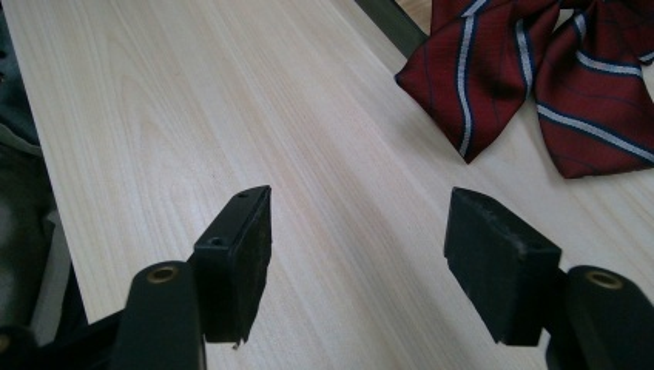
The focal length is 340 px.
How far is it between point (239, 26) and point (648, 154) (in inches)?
9.51

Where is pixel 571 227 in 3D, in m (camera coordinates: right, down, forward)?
(0.118, 0.021, 0.161)

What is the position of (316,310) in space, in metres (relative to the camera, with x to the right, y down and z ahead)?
(-0.005, 0.062, 0.166)

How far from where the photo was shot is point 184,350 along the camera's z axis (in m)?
0.051

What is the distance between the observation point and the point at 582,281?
0.063 meters

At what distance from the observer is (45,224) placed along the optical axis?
0.276 metres

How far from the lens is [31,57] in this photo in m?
0.249

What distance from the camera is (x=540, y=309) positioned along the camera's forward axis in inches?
2.72

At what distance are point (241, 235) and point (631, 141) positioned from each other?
187 mm

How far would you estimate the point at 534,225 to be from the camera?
16.3 centimetres

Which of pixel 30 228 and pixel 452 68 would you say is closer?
pixel 452 68

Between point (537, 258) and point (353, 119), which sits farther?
point (353, 119)

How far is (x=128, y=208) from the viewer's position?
19.8cm

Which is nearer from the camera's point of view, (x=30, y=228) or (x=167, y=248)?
(x=167, y=248)

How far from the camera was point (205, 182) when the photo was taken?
0.196 meters

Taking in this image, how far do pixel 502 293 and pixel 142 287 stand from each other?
2.96 inches

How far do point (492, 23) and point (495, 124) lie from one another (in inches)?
1.87
